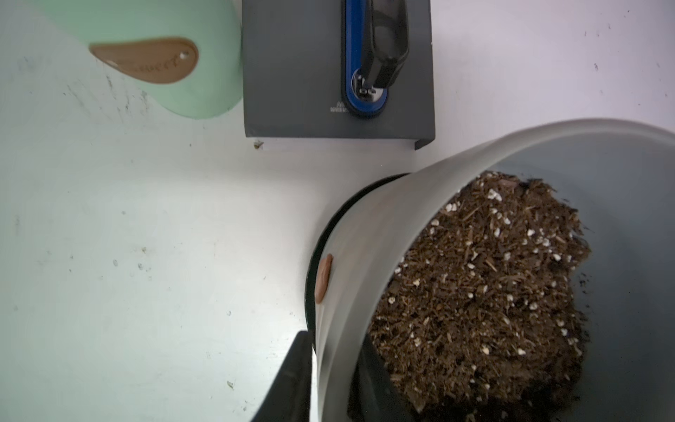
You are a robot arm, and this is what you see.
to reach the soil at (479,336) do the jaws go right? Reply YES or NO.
YES
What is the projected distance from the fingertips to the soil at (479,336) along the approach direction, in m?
around 0.034 m
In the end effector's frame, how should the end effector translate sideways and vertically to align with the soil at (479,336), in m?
0.090 m right, then 0.044 m down
